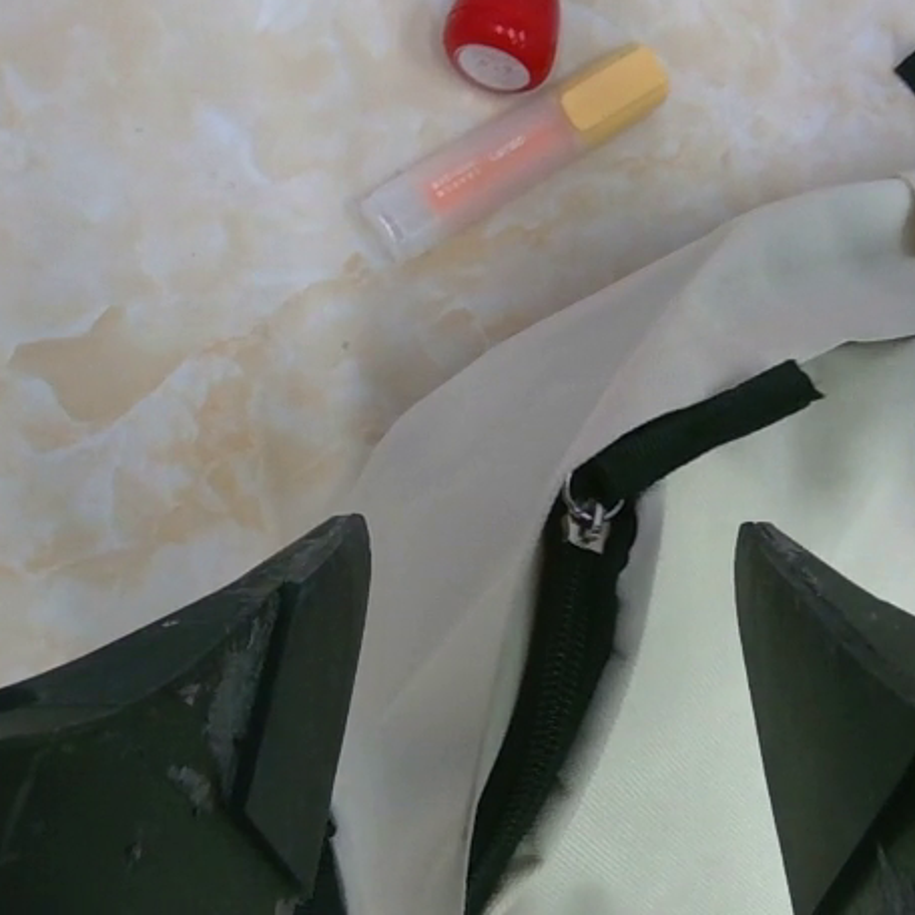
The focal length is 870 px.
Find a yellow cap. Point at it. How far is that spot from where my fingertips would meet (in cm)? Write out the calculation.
Where the fingertips would meet: pixel (546, 546), depth ≈ 14.9 cm
Yellow cap: pixel (617, 91), depth ≈ 28.9 cm
Forward = object depth - fingertip depth = 28.9 - 14.9 = 14.0 cm
Right of the fingertips ≈ 2.4 cm
Down from the fingertips ≈ -13.4 cm
Total distance = √(forward² + right² + down²) = √(14.0² + 2.4² + (-13.4)²) = 19.5 cm
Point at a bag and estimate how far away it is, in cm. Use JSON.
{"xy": [771, 384], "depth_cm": 16.8}
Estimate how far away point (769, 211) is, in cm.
23.9
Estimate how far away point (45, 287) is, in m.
0.237
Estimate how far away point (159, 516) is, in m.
0.245
